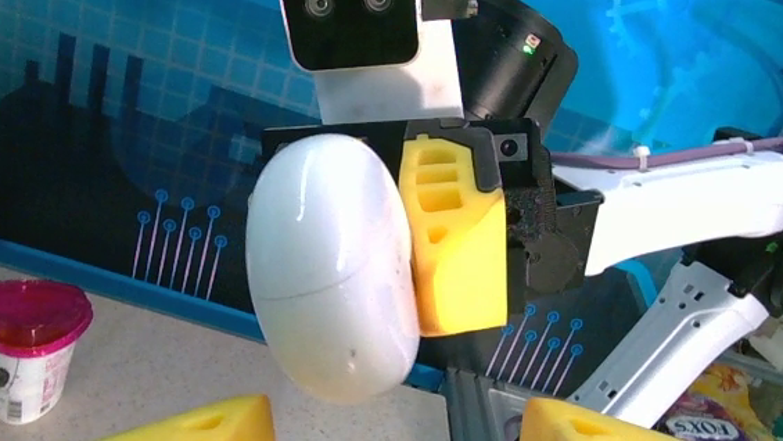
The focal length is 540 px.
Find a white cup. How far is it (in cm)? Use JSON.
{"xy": [27, 348], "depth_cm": 44.3}
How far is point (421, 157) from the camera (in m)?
0.150
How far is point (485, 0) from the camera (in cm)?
23.7
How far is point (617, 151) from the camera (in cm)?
69.0
